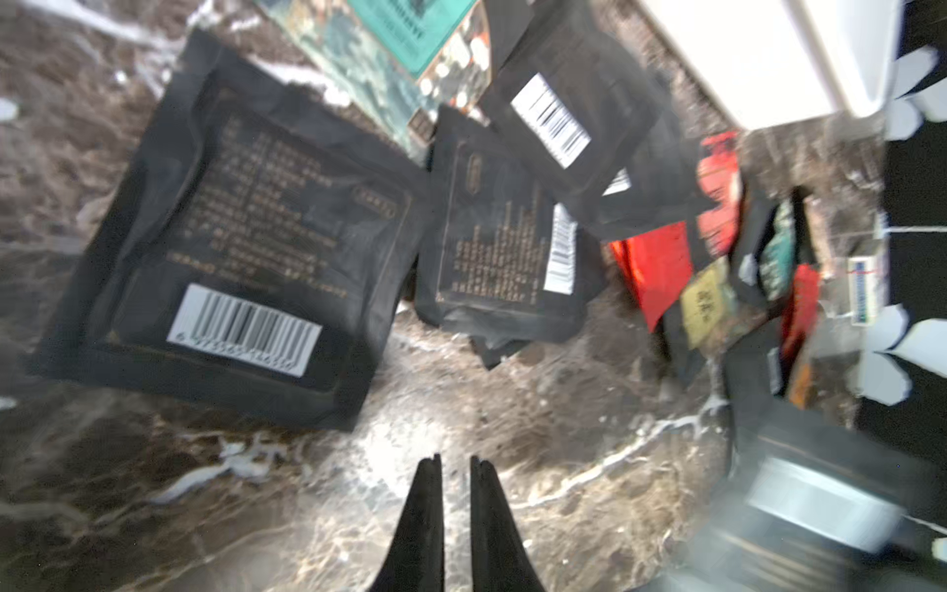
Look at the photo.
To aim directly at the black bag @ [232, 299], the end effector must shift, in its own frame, up.
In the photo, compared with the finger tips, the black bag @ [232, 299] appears higher.
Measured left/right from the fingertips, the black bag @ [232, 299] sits 6.6 centimeters to the left.
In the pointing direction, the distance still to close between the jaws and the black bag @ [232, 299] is 2.1 centimeters.
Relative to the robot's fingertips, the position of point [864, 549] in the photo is lower.
